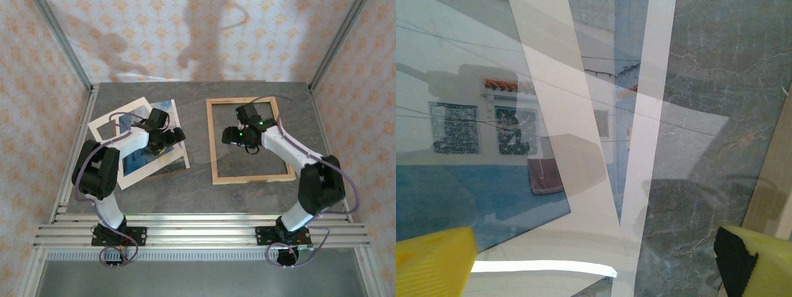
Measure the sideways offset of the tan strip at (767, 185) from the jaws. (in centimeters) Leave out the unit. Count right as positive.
13.5

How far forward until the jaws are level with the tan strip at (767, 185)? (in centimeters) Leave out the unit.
8.9

